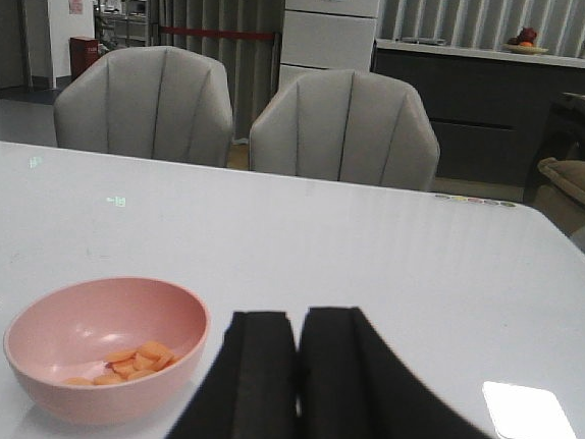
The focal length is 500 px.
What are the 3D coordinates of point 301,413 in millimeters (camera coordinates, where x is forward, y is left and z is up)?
(92, -2, -35)

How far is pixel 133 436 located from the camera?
33.7 cm

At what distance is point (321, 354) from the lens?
0.101 metres

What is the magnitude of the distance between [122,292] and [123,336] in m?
0.035

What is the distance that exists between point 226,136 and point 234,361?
123.0cm

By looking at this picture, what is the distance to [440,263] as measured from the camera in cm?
63.6

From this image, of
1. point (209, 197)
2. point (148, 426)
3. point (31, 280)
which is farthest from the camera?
point (209, 197)

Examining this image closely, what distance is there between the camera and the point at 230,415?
0.080 metres

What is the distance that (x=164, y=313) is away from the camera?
415 mm

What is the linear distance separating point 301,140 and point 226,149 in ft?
0.651

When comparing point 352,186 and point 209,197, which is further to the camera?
point 352,186

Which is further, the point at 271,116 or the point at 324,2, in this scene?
the point at 324,2

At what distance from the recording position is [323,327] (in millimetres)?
110

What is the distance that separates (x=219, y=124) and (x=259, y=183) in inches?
19.20

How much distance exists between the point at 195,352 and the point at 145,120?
3.931 ft

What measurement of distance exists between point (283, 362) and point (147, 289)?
34.2 centimetres

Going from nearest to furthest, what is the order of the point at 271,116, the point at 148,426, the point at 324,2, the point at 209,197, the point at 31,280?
the point at 148,426, the point at 31,280, the point at 209,197, the point at 271,116, the point at 324,2

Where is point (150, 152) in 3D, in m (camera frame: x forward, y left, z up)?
(1.437, 0.409, 0.194)

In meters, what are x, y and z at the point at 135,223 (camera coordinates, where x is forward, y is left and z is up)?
(0.661, 0.208, -0.005)

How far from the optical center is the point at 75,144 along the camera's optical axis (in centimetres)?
134.5

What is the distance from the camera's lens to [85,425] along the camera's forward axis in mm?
344

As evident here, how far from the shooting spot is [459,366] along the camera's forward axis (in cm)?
44.4

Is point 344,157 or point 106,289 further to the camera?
point 344,157
